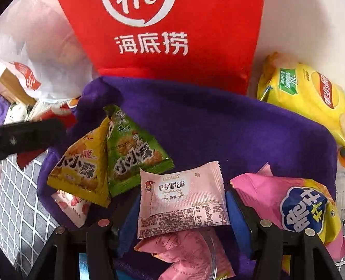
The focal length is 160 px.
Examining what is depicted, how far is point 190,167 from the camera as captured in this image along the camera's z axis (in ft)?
0.551

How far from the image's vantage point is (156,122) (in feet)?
0.664

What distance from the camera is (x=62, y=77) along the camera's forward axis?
0.713ft

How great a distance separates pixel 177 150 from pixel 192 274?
0.128 meters

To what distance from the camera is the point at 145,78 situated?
0.205 meters

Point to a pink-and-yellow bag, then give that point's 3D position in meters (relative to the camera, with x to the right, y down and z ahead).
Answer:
(293, 207), at (0.076, 0.042, 0.072)

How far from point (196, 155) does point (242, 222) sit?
0.107 m

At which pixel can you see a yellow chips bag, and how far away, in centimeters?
(309,99), 14.2 centimeters

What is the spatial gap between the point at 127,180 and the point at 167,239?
0.247ft

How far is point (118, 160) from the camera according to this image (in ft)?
0.479

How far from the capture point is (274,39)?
0.553 feet

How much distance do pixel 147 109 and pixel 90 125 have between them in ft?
0.289

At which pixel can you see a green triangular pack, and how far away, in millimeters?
[133, 152], 150 millimeters

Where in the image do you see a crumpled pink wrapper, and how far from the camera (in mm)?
(190, 256), 83 mm

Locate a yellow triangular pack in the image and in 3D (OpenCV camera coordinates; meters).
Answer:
(81, 169), at (-0.087, 0.026, 0.133)

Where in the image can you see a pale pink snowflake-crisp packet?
[182,197]

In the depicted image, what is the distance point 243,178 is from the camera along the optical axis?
113 mm

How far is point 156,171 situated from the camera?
0.540 ft

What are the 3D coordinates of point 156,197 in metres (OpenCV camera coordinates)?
(-0.011, 0.040, 0.109)

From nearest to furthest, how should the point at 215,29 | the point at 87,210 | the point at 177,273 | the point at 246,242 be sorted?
1. the point at 246,242
2. the point at 177,273
3. the point at 215,29
4. the point at 87,210

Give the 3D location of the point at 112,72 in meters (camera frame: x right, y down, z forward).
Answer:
(-0.093, -0.104, 0.217)

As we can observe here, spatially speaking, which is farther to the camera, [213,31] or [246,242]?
[213,31]

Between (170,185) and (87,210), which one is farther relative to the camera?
(87,210)
